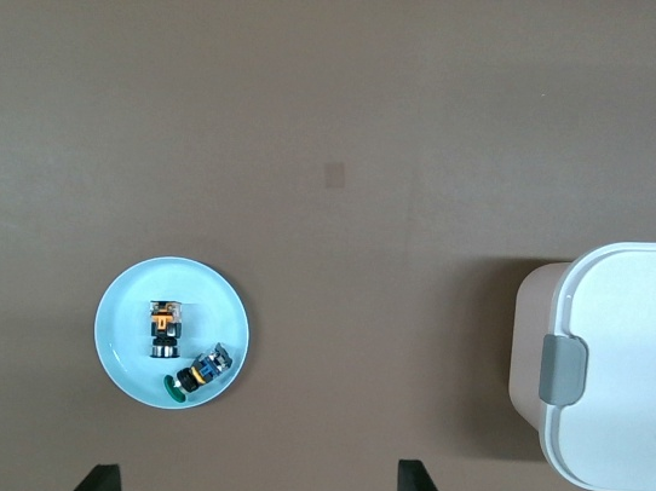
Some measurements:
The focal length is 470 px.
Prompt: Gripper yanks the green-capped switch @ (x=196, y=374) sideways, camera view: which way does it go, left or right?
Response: right

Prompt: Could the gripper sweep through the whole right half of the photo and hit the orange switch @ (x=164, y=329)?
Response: no

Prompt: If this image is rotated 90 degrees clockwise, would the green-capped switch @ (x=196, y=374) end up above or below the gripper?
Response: above

